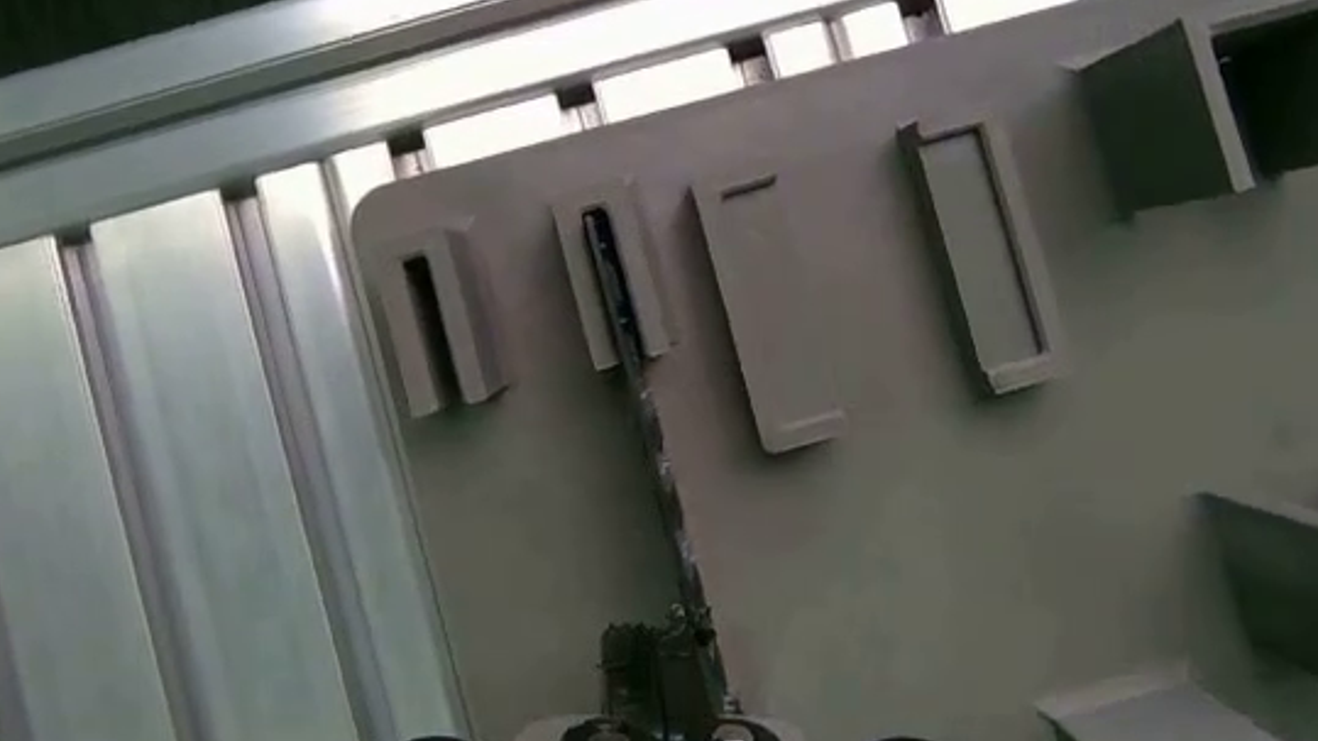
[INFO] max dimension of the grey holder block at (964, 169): 54 millimeters.
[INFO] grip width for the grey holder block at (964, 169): 19 millimeters.
